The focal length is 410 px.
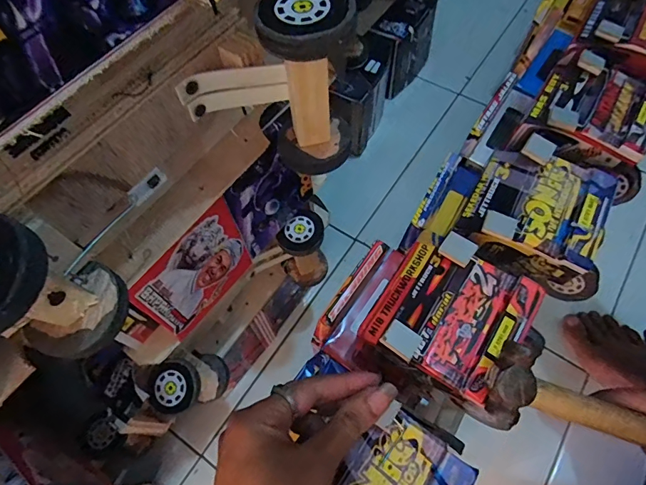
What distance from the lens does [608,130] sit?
0.380 metres

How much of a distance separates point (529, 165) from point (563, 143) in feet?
0.198

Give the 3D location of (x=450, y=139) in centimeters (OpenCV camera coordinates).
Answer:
(26.3, -21.3, 85.4)

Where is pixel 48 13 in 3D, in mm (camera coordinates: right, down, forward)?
(-100, -84, 151)

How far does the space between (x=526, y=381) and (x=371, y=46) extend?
24.51 inches

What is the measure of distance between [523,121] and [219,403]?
53.4cm

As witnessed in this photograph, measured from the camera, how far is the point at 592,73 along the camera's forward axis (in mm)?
414

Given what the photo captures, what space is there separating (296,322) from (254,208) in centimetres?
31.7

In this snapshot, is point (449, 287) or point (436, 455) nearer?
point (436, 455)

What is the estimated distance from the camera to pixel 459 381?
284 mm

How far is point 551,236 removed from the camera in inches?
13.06

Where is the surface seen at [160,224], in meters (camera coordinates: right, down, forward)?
(-0.111, -0.012, 0.283)

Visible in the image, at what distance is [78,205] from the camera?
221mm

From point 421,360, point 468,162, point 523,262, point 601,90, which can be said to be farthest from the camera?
point 468,162

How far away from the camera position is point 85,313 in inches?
8.45

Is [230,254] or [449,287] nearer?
[449,287]

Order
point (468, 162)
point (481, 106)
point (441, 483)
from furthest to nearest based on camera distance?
point (481, 106)
point (468, 162)
point (441, 483)

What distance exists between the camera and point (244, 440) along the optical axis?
227 millimetres

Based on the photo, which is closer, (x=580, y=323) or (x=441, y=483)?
(x=441, y=483)

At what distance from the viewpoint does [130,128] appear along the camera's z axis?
0.734ft

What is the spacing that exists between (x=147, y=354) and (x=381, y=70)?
579mm

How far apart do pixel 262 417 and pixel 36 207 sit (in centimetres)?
16.3

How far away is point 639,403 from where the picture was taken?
0.258 meters
